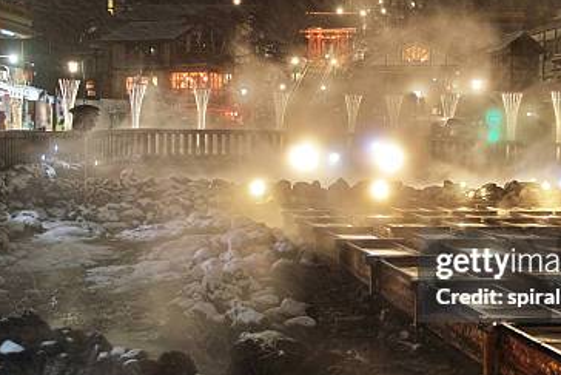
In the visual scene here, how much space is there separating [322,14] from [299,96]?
1552cm

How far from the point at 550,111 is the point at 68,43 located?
43.8m

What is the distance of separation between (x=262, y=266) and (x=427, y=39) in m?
52.7

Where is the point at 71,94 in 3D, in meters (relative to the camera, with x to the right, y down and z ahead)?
(-13.95, -6.22, 50.84)

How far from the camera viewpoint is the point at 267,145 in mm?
38292

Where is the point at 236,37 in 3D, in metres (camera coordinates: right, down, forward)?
(-3.81, -13.09, 65.16)

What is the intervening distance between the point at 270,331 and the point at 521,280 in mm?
3929

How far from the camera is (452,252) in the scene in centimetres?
1306

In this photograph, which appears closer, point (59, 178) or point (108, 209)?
point (108, 209)

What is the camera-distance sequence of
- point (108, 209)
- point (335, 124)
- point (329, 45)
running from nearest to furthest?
point (108, 209) < point (335, 124) < point (329, 45)

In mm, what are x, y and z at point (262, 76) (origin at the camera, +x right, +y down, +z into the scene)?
(-1592, -10166, 68078)

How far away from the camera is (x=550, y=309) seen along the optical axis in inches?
365

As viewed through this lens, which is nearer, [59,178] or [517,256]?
[517,256]

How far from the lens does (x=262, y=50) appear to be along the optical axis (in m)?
71.2

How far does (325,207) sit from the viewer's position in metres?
22.9

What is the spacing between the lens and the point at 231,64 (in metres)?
63.5

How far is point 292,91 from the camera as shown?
6367 cm

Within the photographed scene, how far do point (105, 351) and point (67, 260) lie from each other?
31.2 ft

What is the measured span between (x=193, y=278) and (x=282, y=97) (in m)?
36.5

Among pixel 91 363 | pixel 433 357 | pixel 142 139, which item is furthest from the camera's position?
pixel 142 139

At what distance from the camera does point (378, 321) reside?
500 inches

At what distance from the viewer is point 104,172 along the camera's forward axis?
33.2 m

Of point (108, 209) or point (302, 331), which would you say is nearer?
point (302, 331)
